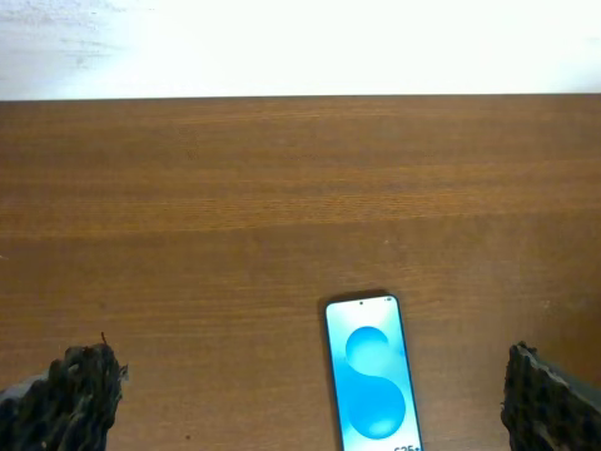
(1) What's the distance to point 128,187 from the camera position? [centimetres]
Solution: 43
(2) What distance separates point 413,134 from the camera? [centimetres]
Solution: 46
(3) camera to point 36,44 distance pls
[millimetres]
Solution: 355
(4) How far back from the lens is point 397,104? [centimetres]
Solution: 47
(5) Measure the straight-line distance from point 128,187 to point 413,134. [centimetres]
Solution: 32
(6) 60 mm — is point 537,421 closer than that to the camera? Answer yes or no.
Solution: no
